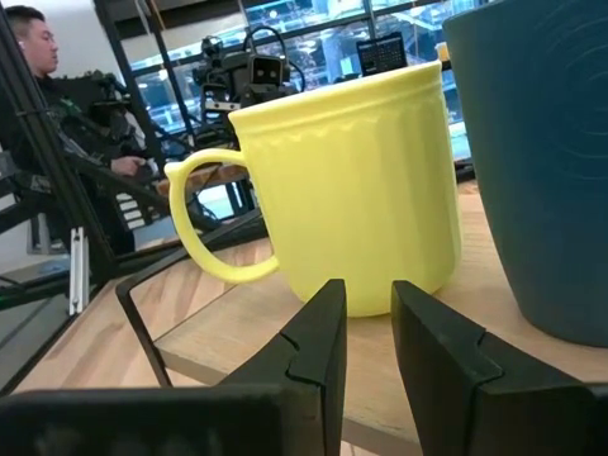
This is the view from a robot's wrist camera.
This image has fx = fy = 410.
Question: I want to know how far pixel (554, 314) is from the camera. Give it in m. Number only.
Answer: 0.120

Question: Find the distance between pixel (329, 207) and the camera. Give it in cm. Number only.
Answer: 14.2

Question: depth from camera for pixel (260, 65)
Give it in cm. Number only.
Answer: 59.0

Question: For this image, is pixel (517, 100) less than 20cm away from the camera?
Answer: yes

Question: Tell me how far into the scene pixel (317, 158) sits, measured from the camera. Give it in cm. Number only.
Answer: 13.6

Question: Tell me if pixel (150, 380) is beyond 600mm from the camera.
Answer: no

